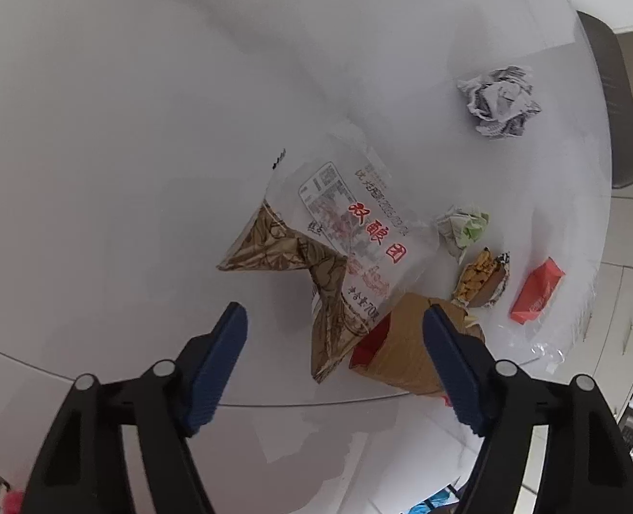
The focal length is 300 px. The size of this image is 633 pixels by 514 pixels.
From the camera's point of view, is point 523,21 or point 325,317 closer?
point 325,317

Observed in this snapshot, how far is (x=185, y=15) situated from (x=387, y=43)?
12.5cm

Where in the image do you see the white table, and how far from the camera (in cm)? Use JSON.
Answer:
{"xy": [121, 163], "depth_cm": 11.3}

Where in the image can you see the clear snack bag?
(333, 237)

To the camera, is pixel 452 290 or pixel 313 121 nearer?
pixel 313 121

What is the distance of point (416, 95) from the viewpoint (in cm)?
16.4

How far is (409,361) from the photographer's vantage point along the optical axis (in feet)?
0.470

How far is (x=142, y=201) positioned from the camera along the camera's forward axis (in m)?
0.121

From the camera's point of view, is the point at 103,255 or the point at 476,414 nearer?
the point at 476,414

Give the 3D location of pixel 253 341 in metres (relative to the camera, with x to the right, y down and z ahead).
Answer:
(-0.034, 0.046, 0.153)

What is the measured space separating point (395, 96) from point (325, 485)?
11.78 inches

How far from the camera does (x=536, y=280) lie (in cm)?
23.8

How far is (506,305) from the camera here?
0.239 m

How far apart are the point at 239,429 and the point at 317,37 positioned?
0.238 metres

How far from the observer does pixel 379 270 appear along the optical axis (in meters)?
0.135

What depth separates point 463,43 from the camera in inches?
6.78

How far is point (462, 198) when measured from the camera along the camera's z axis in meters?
0.192

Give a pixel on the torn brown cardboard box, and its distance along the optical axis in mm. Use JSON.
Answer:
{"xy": [406, 348], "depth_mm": 142}

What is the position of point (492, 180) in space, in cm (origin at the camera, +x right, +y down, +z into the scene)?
(14.1, -6.0, 20.3)

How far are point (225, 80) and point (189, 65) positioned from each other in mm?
21
